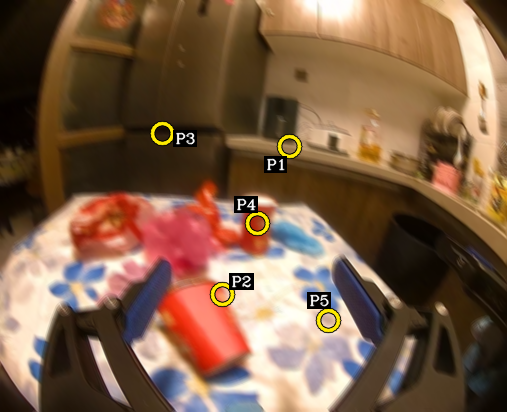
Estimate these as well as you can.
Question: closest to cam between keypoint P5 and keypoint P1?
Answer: keypoint P5

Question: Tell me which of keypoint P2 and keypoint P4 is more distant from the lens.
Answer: keypoint P4

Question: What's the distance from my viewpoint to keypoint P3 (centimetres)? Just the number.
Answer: 92.5

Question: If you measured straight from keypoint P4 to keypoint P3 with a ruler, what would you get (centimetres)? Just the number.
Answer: 89.6

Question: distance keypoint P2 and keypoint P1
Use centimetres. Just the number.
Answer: 81.4

